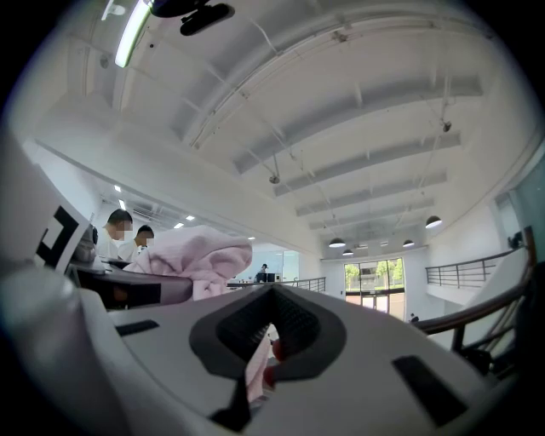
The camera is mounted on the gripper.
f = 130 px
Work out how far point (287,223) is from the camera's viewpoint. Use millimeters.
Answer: around 4449mm
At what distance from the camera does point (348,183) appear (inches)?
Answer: around 136.3in
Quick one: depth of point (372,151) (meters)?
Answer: around 2.316m
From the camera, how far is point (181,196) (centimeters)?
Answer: around 188.1cm
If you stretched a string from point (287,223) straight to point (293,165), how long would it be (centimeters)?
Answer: around 207.6cm
